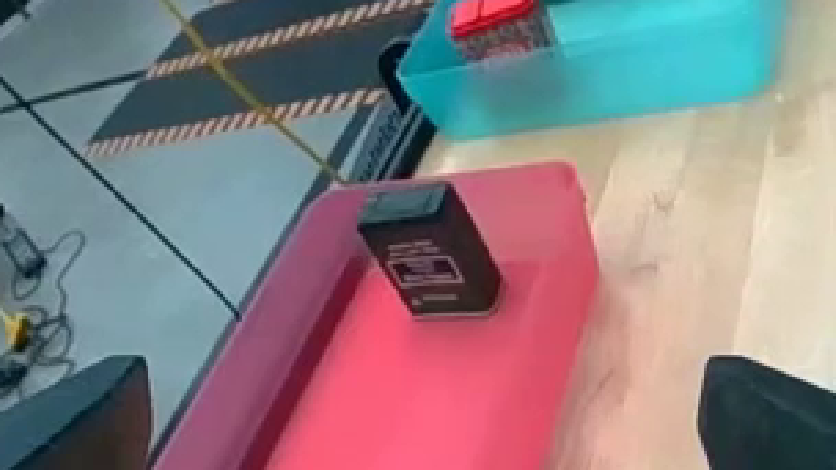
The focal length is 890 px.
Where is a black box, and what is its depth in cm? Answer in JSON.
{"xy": [419, 229], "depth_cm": 50.3}
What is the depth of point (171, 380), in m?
2.185
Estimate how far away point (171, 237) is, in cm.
270.1
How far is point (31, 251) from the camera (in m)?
3.134
